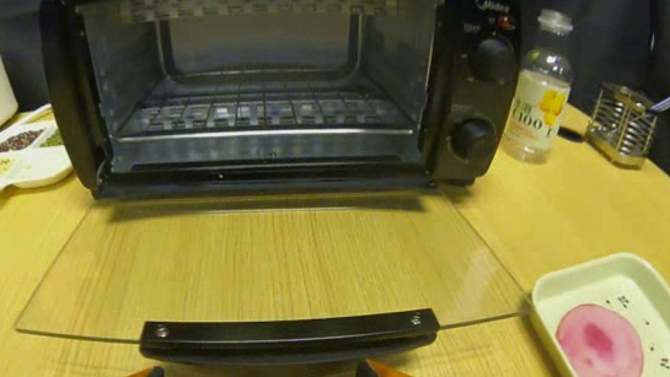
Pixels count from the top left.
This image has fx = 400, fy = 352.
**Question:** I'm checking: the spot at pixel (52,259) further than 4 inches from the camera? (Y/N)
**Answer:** Y

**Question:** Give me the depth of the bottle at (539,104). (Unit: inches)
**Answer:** Looking through the camera, the bottle at (539,104) is about 13.7 inches away.

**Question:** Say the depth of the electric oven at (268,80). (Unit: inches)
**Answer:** The electric oven at (268,80) has a depth from the camera of 16.4 inches.

